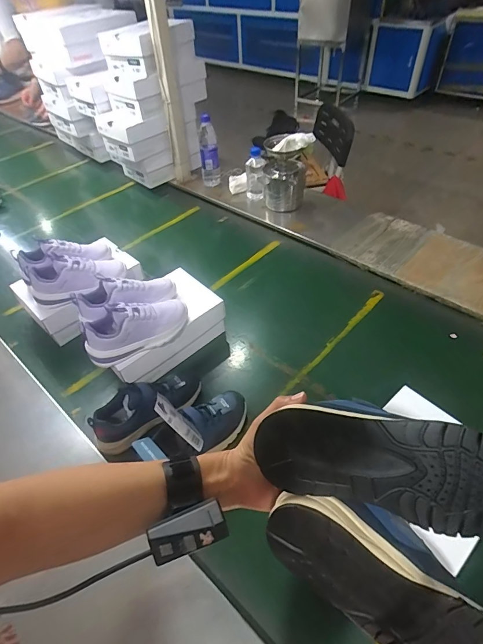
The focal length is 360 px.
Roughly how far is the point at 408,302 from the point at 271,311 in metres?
0.336

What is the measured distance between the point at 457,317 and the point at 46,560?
88.8 centimetres

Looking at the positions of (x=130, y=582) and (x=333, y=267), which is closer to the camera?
(x=130, y=582)

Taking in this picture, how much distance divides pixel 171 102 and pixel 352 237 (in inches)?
28.44

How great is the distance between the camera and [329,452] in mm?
308

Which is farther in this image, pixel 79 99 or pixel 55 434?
pixel 79 99

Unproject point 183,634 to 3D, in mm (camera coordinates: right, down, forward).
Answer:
(-107, 583, 680)

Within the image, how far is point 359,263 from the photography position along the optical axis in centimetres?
98.4

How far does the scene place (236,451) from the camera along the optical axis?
0.386 meters

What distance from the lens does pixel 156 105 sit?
1181 millimetres

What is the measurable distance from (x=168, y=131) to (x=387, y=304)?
0.932 m

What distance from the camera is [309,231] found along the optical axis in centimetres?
113.0

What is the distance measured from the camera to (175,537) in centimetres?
32.5

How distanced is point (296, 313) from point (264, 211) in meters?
0.448

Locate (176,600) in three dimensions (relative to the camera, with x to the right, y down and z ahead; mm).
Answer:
(-124, 535, 699)

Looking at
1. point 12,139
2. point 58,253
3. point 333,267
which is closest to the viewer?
point 58,253

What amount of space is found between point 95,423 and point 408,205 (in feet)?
7.296

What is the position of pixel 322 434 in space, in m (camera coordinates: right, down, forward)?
(0.069, 0.095, 0.310)

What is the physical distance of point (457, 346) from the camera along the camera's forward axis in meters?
0.808

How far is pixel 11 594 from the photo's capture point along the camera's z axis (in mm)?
531

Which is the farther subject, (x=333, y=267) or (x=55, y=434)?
(x=333, y=267)

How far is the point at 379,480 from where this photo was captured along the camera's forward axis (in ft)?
0.985

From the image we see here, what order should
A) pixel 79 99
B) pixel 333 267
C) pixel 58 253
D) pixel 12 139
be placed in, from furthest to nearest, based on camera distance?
pixel 12 139
pixel 79 99
pixel 333 267
pixel 58 253
